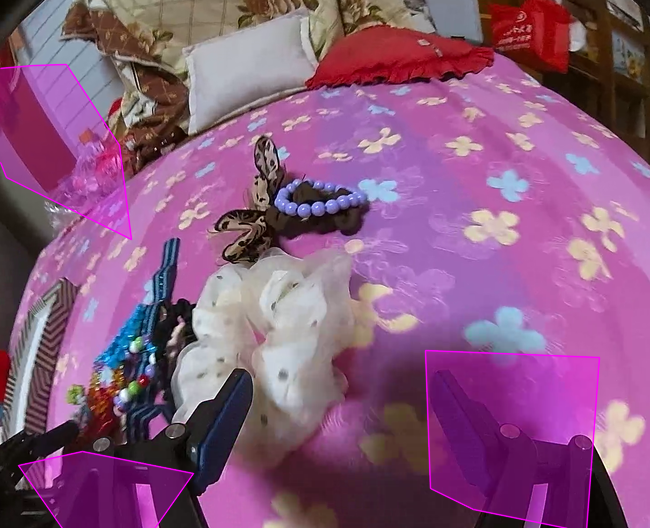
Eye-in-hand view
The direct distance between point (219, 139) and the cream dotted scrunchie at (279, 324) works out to 18.4 in.
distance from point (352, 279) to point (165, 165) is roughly 20.8 in
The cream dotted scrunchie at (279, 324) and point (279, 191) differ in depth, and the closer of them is the cream dotted scrunchie at (279, 324).
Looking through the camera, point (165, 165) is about 19.6 in away.
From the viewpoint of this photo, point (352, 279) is 6.9 in away.
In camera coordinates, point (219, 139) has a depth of 18.3 in.
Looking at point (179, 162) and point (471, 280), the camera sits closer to point (471, 280).
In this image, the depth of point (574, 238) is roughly 5.6 in.
